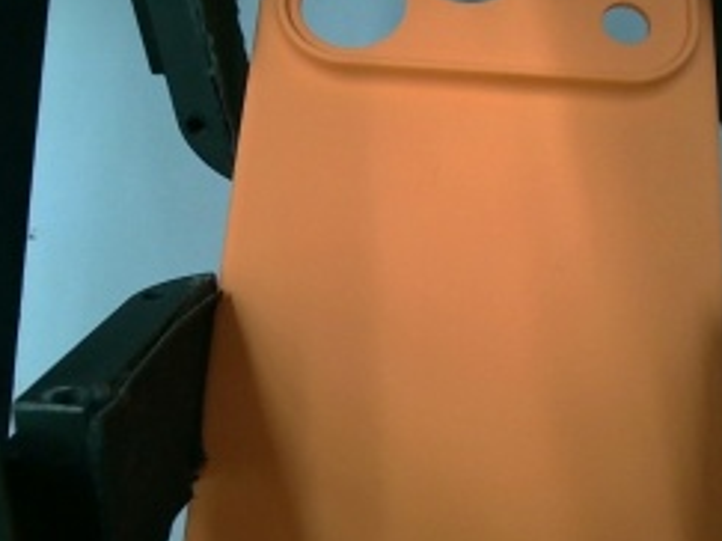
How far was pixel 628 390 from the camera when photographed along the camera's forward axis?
77mm

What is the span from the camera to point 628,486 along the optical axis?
7.4 centimetres

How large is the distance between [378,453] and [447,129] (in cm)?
4.2

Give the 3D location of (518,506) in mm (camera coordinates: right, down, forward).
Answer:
(18, 28, 75)

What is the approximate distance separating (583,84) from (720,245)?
27mm

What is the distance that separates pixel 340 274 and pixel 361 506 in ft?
0.09

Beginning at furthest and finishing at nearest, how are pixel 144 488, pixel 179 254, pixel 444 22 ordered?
1. pixel 179 254
2. pixel 444 22
3. pixel 144 488

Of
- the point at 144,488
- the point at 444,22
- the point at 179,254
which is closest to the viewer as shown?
the point at 144,488

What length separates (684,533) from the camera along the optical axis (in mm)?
73

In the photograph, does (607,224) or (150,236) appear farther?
(150,236)

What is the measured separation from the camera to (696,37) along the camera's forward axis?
84mm

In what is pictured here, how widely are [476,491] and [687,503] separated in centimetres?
2.5

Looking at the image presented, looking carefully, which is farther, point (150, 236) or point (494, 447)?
point (150, 236)

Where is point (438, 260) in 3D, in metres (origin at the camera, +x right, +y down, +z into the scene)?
(0.010, -0.001, 0.081)

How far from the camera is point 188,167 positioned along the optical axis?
212mm

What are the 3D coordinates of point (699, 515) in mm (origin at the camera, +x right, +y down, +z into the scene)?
(40, 29, 74)

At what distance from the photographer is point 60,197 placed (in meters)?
0.21

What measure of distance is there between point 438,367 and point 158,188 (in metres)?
0.16

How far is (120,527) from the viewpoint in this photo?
0.06m

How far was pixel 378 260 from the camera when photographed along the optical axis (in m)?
0.08

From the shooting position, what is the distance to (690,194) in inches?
3.18
